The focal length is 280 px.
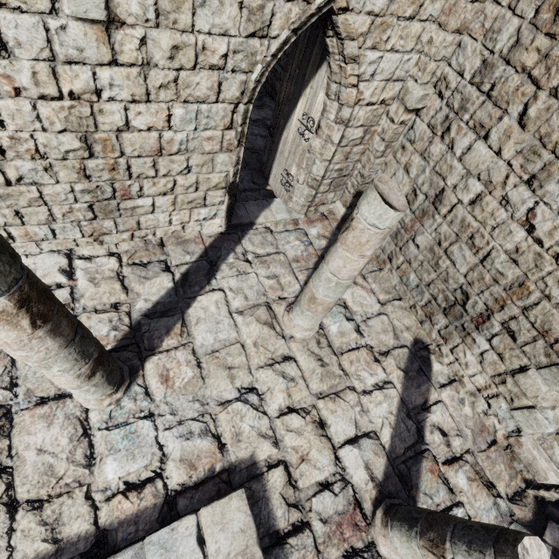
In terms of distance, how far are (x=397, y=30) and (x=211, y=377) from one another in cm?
628

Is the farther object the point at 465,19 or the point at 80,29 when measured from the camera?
the point at 465,19

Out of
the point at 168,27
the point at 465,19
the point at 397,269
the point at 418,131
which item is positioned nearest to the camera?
the point at 168,27

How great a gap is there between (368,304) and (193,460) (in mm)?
4462

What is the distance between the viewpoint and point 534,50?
12.3 feet

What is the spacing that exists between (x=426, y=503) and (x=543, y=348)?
3.05 m

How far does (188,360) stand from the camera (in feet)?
15.7

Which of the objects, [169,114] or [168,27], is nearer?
[168,27]

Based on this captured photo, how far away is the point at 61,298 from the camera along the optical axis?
4875mm

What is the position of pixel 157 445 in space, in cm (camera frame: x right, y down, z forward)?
(-176, 238, 403)

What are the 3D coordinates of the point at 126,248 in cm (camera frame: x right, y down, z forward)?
(-315, -64, 574)

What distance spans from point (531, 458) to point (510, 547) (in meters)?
3.32

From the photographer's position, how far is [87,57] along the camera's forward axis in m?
3.26

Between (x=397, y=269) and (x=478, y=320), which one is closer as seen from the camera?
(x=478, y=320)

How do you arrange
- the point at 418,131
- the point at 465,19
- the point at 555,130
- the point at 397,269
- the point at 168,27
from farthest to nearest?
the point at 397,269 > the point at 418,131 > the point at 465,19 > the point at 555,130 > the point at 168,27

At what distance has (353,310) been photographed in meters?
6.12

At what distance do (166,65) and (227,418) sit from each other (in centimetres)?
508

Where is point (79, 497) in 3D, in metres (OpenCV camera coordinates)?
(-2.53, 2.76, 3.54)

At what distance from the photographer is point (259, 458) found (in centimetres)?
421

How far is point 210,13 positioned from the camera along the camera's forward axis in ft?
11.1

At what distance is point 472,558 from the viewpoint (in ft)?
8.85

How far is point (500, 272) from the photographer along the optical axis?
462 centimetres

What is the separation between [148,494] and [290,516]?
6.47 ft
